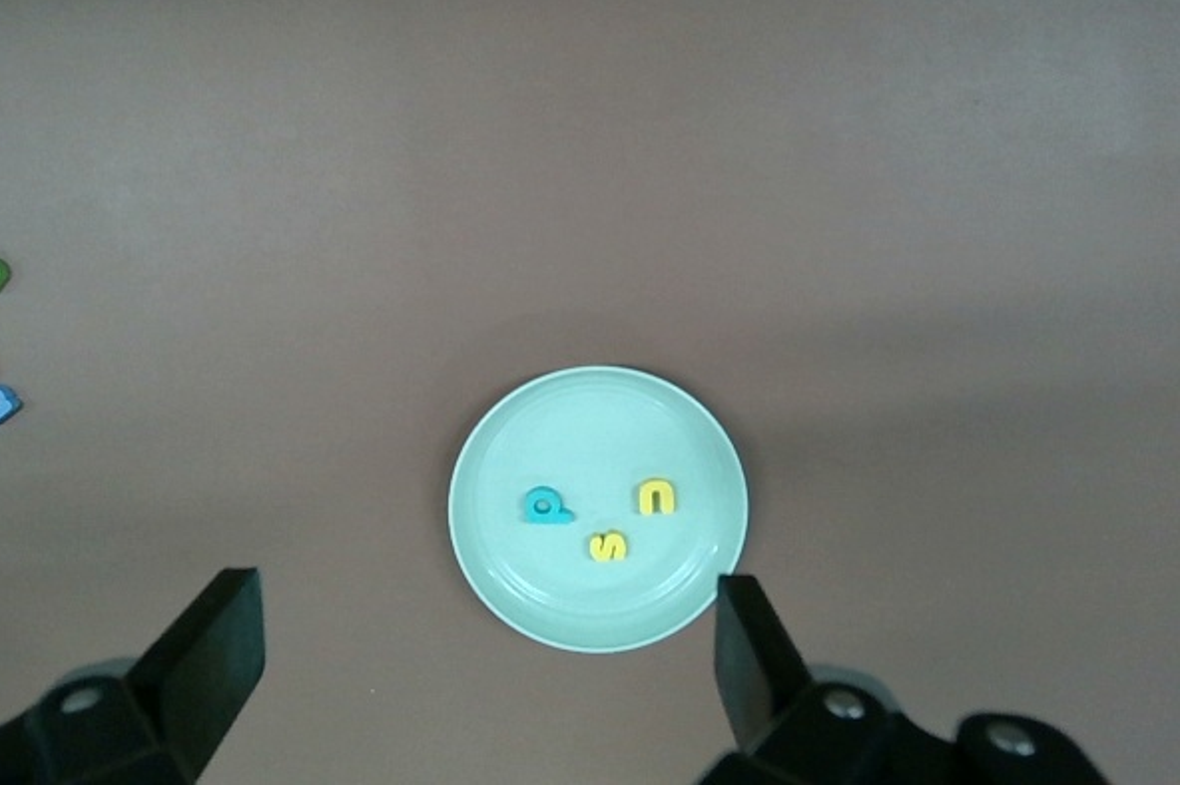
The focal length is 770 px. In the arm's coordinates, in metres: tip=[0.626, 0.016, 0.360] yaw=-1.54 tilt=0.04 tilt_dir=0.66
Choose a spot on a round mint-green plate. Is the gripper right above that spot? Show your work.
Round mint-green plate: pixel (553, 471)
Spot straight below the gripper: (540, 355)
Offset right in the picture ≈ 0.009 m
Offset up in the picture ≈ -0.079 m
Picture right, in the arm's axes = (cos(yaw), sin(yaw)) = (cos(-1.54), sin(-1.54)) = (0.031, -1.000)
Picture up, in the arm's axes = (-sin(yaw), cos(yaw)) = (1.000, 0.031)
Move = offset right × picture right + offset up × picture up = 0.009 × (0.031, -1.000) + (-0.079) × (1.000, 0.031) = (-0.079, -0.011) m
Goal = tip + move = (0.626, 0.016) + (-0.079, -0.011) = (0.547, 0.005) m
Length of the move = √((-0.079)² + (-0.011)²) = 0.080 m
Lined up (within 0.02 m)? 0.080 ≥ 0.02, so no
